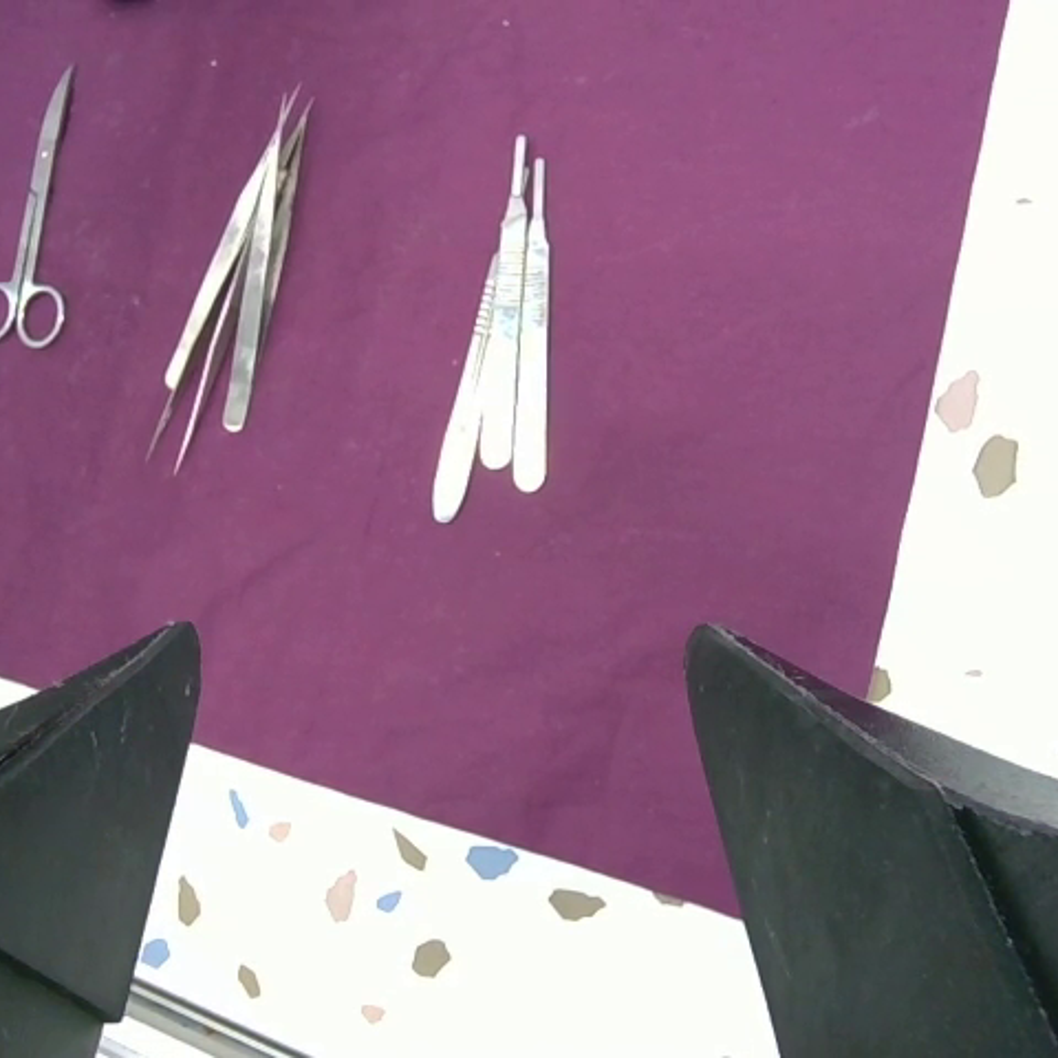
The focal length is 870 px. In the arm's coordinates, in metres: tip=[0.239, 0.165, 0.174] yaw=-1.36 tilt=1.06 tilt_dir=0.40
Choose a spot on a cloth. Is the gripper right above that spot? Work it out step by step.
Cloth: pixel (763, 164)
Spot straight below the gripper: (597, 662)
Gap right in the image ≈ 0.064 m
Gap up in the image ≈ 0.170 m
Image right, in the arm's axes = (cos(yaw), sin(yaw)) = (cos(-1.36), sin(-1.36)) = (0.209, -0.978)
Image up, in the arm's axes = (-sin(yaw), cos(yaw)) = (0.978, 0.209)
Move = gap right × image right + gap up × image up = 0.064 × (0.209, -0.978) + 0.170 × (0.978, 0.209) = (0.180, -0.027) m
Target = tip + move = (0.239, 0.165) + (0.180, -0.027) = (0.419, 0.138) m
Length of the move = √(0.180² + (-0.027)²) = 0.182 m
Lined up (within 0.02 m)? 0.182 ≥ 0.02, so no
